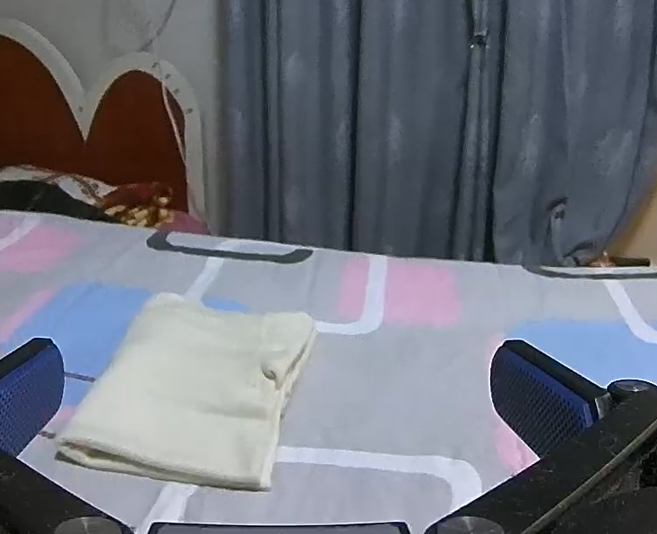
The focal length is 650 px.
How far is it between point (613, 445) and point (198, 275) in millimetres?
824

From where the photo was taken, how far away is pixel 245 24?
1.631 m

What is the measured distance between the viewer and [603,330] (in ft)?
2.402

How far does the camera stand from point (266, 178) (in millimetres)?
1780

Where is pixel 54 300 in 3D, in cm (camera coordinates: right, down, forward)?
(-34.4, 4.9, 77.0)

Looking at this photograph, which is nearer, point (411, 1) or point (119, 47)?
point (411, 1)

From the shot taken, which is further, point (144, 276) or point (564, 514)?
point (144, 276)

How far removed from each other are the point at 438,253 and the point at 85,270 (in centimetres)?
115.2

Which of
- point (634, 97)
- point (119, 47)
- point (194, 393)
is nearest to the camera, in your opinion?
point (194, 393)

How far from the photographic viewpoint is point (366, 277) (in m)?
0.879

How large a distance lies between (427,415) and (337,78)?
1213 millimetres

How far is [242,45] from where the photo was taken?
1652 millimetres

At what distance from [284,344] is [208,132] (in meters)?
1.273

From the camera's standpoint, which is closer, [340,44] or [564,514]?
[564,514]

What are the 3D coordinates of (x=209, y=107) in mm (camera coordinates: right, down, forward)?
(-339, -453, 1798)

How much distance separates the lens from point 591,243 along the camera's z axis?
1598 mm

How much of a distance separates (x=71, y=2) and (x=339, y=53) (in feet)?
2.866

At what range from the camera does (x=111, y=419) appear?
532 millimetres

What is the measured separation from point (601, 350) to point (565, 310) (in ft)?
0.338

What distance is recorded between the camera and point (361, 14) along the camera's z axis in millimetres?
1567

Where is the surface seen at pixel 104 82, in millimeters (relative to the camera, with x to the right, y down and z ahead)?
(-666, -541, 1794)

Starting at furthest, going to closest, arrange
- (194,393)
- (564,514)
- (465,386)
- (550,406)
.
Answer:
(465,386) → (194,393) → (550,406) → (564,514)

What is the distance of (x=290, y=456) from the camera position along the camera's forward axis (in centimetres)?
54.3
